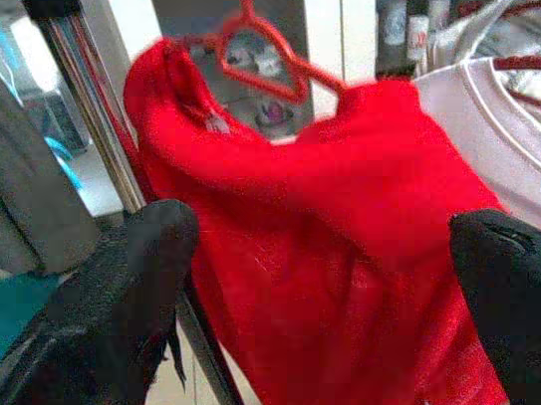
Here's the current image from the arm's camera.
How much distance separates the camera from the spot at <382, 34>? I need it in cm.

83.0 cm

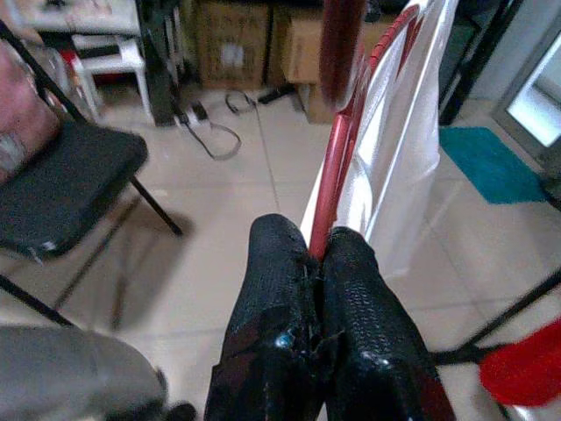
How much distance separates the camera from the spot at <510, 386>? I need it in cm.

65.5 cm

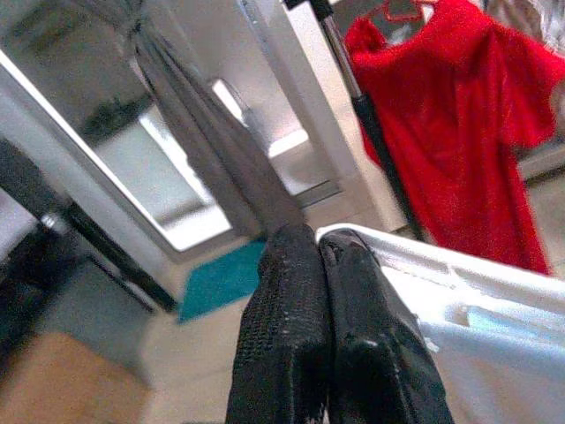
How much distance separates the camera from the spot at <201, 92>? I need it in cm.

119.6 cm

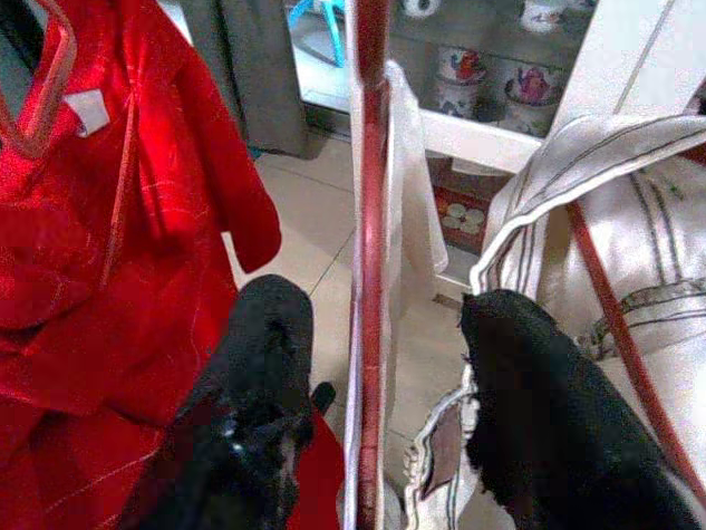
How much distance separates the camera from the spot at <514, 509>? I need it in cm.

7.3 cm

